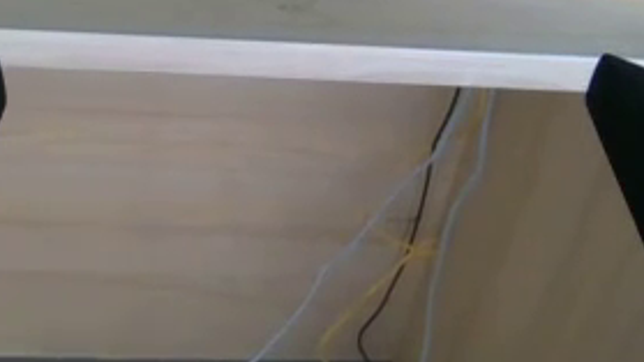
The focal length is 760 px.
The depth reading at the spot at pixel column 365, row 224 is 40.2 inches.
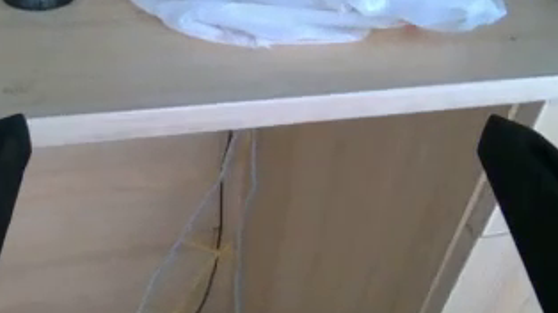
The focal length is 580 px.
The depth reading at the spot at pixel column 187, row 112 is 12.4 inches.
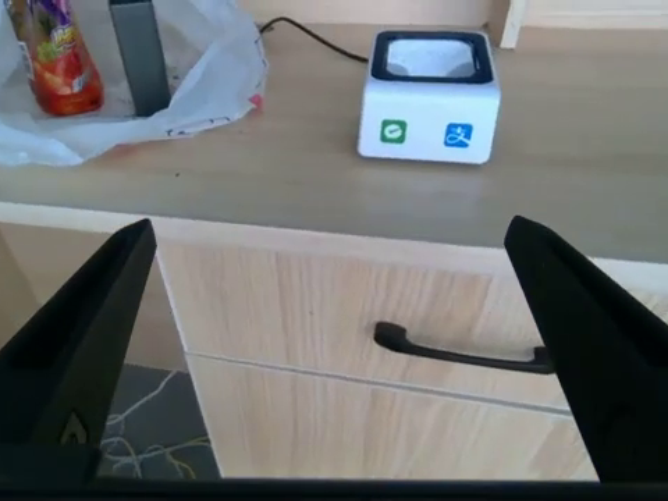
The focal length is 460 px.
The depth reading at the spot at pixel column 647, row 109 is 16.9 inches.
